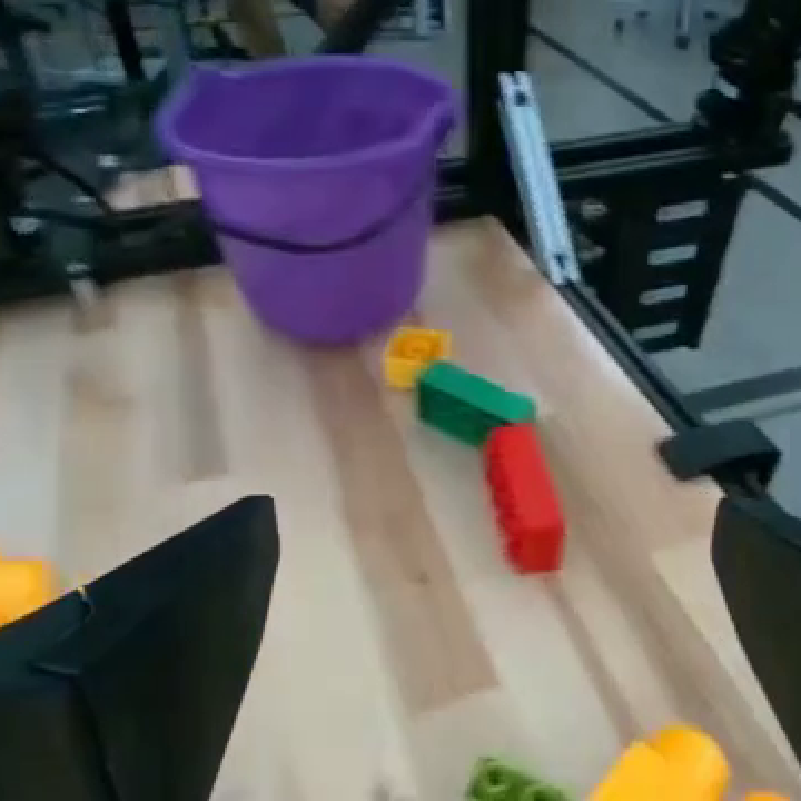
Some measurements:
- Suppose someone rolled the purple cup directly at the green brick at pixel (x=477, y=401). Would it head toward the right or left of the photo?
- Right.
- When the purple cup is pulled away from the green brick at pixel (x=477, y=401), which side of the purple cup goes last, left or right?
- Right.
